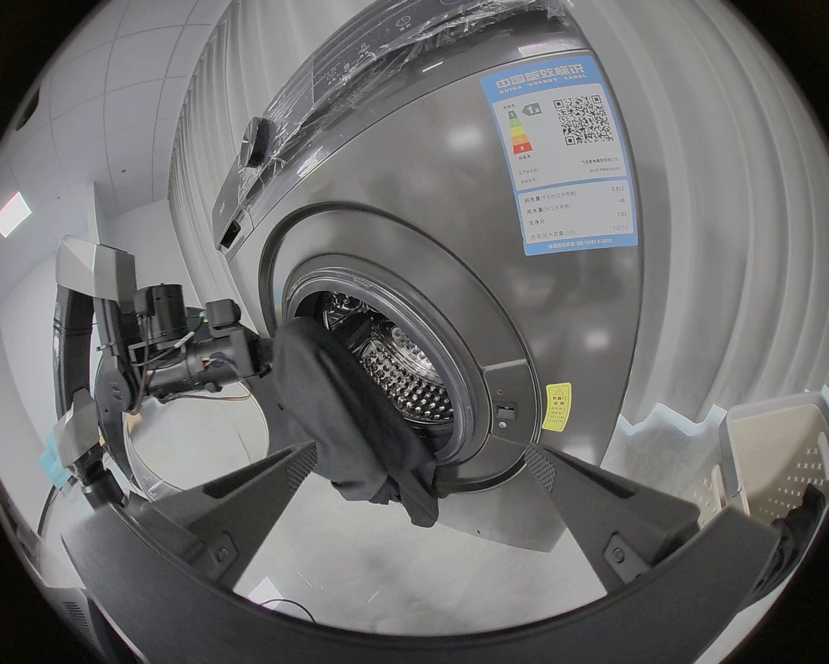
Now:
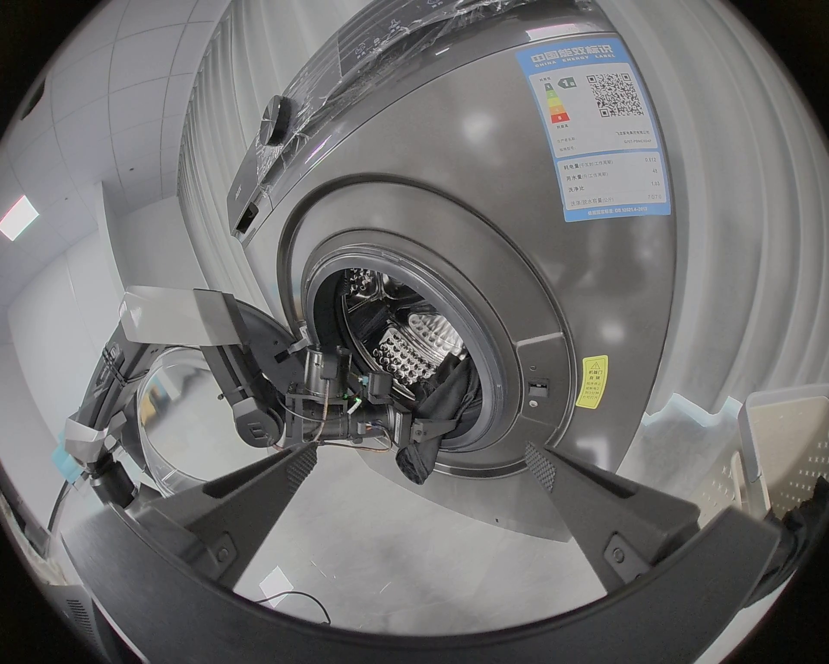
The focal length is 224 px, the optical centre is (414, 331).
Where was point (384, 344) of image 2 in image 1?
[367, 357]
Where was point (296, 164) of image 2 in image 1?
[274, 187]
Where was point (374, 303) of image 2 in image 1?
[357, 317]
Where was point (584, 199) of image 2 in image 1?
[545, 232]
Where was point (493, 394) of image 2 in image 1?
[464, 414]
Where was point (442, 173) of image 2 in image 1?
[407, 204]
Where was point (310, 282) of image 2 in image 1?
[290, 300]
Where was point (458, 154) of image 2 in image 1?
[422, 186]
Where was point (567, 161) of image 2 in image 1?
[528, 193]
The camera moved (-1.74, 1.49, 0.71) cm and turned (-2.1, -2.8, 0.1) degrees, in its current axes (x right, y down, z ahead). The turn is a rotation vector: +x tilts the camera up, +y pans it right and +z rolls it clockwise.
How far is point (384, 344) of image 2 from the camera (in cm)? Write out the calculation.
Same point in image 1: (367, 357)
Lens distortion: small
Corrected for the turn = (367, 357) rotated by (2.1, 2.8, -0.1) degrees = (379, 349)
Disparity in x = 379 - 384 = -5 px, too small to triangulate
Depth: about 63.6 cm
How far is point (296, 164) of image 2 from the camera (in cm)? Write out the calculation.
Same point in image 1: (274, 187)
Lens distortion: too large to triangulate
Depth: about 19.0 cm
